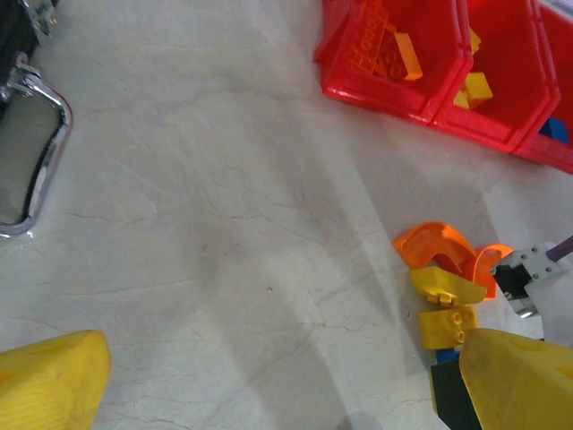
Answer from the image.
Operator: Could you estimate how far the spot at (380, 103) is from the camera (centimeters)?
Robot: 33.6 cm.
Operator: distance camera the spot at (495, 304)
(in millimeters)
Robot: 364 mm.
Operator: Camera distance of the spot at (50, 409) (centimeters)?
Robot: 7.1 cm.
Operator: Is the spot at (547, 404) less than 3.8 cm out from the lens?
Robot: No.
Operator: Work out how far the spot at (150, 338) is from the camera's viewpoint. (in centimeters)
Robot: 23.6 cm.
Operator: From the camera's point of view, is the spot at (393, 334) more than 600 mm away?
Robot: No.
